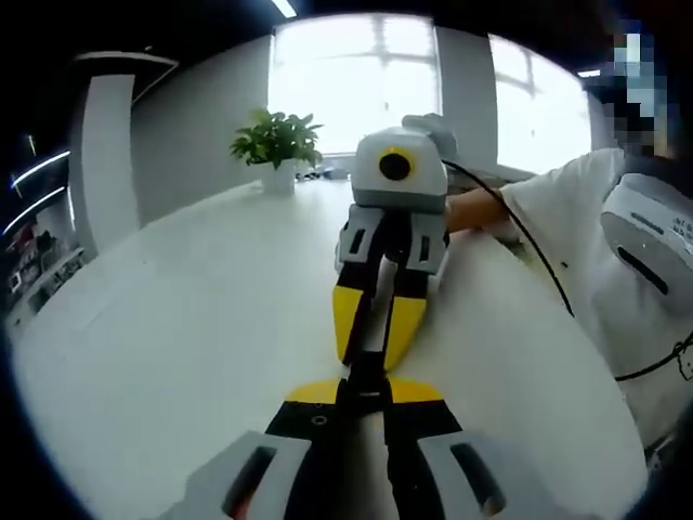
### Please determine how far apart pixel <193, 133> and pixel <317, 341> are. (in mm) Roughly is fine.
roughly 3076 millimetres

### Please tell me the depth of pixel <317, 341> as seen from the camera. (in mm) Roughly is fine.
The camera is 157 millimetres from pixel <317, 341>.

### What's the z-distance of pixel <530, 309> from the camera (mm)? Roughly is fine.
It's about 173 millimetres away.

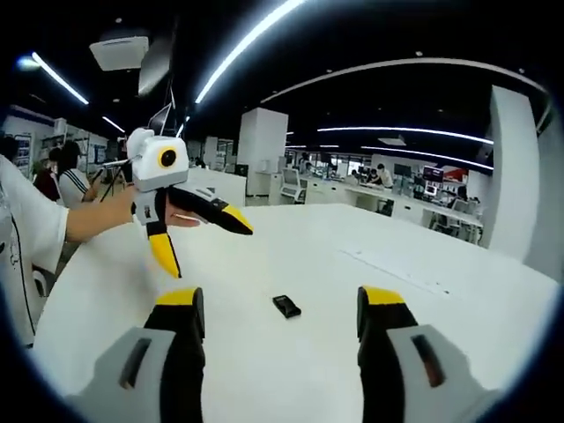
### Please determine how far apart pixel <228, 195> and pixel <219, 184> are. (in mm) Roughly is fine.
roughly 171 millimetres

### Please tell me the depth of pixel <228, 195> as seen from the camera. (in mm) Roughly is fine.
The camera is 2217 millimetres from pixel <228, 195>.

### What's the z-distance of pixel <329, 256> from the camera (mm)? Roughly is fine.
It's about 395 millimetres away.

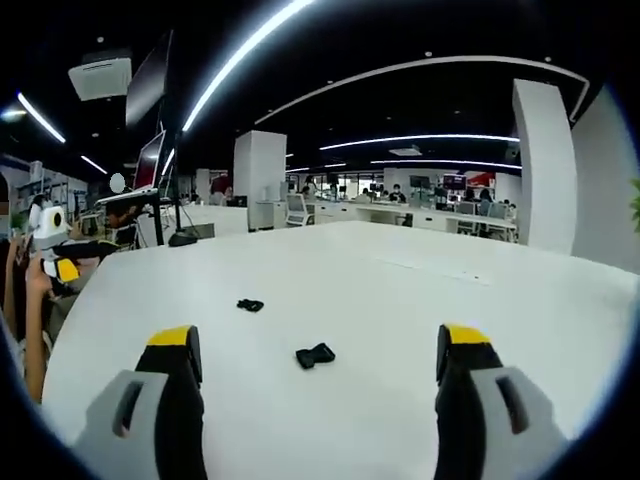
### Please determine how far apart pixel <183, 335> and pixel <215, 292> are. (in mm) Roughly is fine.
roughly 216 millimetres

### Please tell me the depth of pixel <215, 292> as seen from the camera. (in mm) Roughly is fine.
The camera is 281 millimetres from pixel <215, 292>.

### What's the z-distance of pixel <500, 247> from the camera (mm)? Roughly is fine.
It's about 634 millimetres away.

